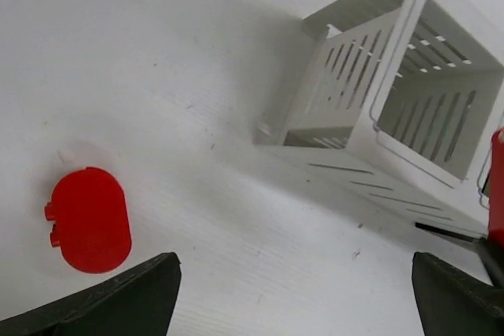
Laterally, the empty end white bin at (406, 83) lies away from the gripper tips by 3.3 inches right.
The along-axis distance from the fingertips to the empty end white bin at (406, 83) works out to 7.7 inches.
